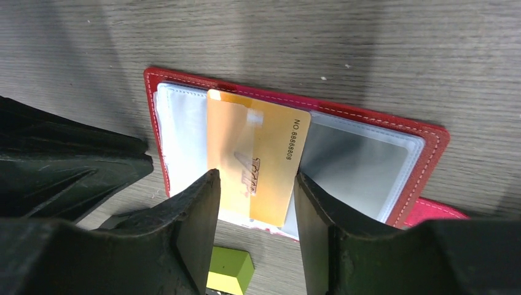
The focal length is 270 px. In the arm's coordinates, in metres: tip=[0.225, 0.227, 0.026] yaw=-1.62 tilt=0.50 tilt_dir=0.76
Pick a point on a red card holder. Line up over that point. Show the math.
Red card holder: pixel (433, 133)
Going straight down, the gripper lands at: (262, 170)
Error right in the picture ≈ 0.079 m
Error up in the picture ≈ 0.038 m
Picture right, in the arm's axes = (cos(yaw), sin(yaw)) = (cos(-1.62), sin(-1.62)) = (-0.049, -0.999)
Picture up, in the arm's axes = (-sin(yaw), cos(yaw)) = (0.999, -0.049)
Move = error right × picture right + error up × picture up = 0.079 × (-0.049, -0.999) + 0.038 × (0.999, -0.049) = (0.034, -0.081) m
Target = tip + move = (0.225, 0.227) + (0.034, -0.081) = (0.259, 0.146) m
Length of the move = √(0.034² + (-0.081)²) = 0.088 m
Lined up already (within 0.02 m)? 0.088 ≥ 0.02, so no
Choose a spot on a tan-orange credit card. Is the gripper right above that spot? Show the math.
Tan-orange credit card: pixel (257, 128)
Going straight down, the gripper lands at: (262, 170)
Error right in the picture ≈ -0.003 m
Error up in the picture ≈ 0.026 m
Picture right, in the arm's axes = (cos(yaw), sin(yaw)) = (cos(-1.62), sin(-1.62)) = (-0.049, -0.999)
Picture up, in the arm's axes = (-sin(yaw), cos(yaw)) = (0.999, -0.049)
Move = error right × picture right + error up × picture up = -0.003 × (-0.049, -0.999) + 0.026 × (0.999, -0.049) = (0.026, 0.002) m
Target = tip + move = (0.225, 0.227) + (0.026, 0.002) = (0.251, 0.229) m
Length of the move = √(0.026² + 0.002²) = 0.026 m
Lined up (within 0.02 m)? 0.026 ≥ 0.02, so no
